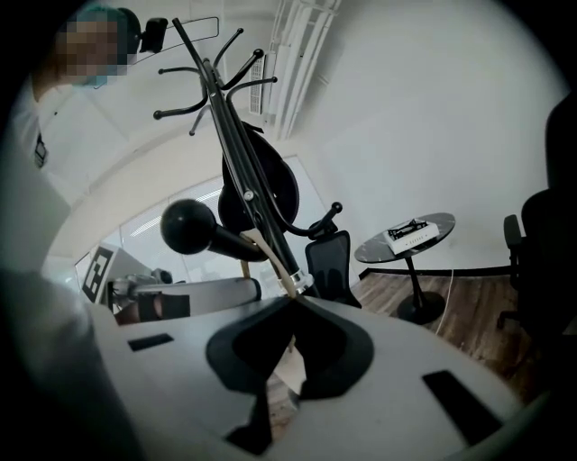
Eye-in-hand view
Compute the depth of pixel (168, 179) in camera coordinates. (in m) About 1.62 m.
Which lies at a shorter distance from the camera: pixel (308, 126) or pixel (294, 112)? Pixel (294, 112).
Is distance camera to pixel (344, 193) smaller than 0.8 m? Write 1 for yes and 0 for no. 0
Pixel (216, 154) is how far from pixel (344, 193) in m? About 2.06 m.
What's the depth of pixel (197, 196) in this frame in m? About 1.70 m.
